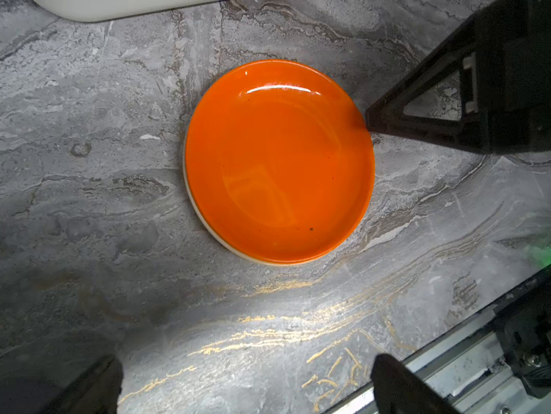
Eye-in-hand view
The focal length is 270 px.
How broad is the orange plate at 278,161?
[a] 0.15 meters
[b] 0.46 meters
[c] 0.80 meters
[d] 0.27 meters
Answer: a
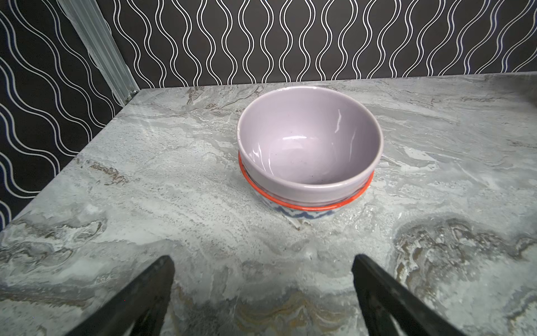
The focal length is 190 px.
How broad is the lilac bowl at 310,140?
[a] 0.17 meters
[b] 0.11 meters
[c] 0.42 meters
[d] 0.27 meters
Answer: b
